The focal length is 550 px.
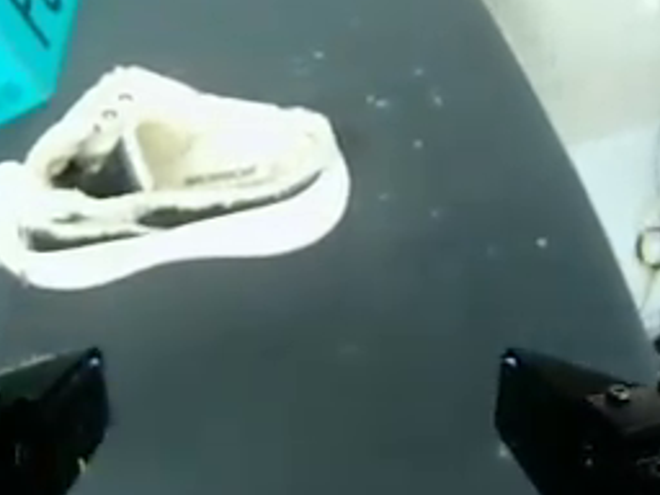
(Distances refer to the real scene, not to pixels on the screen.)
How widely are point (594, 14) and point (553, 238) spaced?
1.332 m

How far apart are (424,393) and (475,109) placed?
0.185 m

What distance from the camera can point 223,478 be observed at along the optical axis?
0.895 feet

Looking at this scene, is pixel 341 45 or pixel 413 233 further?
pixel 341 45

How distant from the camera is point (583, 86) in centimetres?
119.4

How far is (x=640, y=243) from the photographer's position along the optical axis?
2.968 ft

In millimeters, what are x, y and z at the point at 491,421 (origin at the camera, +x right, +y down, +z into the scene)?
(80, 88, 254)

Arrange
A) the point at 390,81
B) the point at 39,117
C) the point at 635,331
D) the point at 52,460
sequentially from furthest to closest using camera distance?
the point at 39,117 → the point at 390,81 → the point at 635,331 → the point at 52,460

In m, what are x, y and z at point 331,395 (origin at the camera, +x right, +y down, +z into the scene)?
(0.001, 0.078, 0.281)

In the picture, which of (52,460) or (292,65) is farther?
(292,65)

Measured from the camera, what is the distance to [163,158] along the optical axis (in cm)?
33.6

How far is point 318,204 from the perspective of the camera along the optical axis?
314 millimetres

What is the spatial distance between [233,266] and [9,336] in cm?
18.9

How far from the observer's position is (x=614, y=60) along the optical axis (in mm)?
1202

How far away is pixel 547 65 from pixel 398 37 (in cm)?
104.1

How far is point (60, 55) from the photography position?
50.6 cm

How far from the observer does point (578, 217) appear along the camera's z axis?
28.9cm

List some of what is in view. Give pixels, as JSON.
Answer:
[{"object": "shoe", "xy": [168, 184]}]
